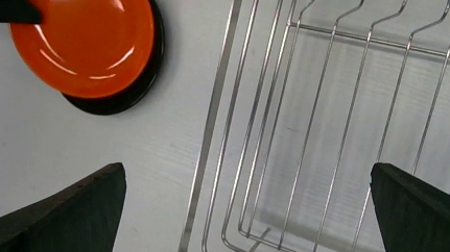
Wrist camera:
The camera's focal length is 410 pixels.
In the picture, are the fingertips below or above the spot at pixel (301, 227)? Above.
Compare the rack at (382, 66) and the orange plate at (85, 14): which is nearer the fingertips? The rack.
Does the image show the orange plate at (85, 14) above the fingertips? Yes.
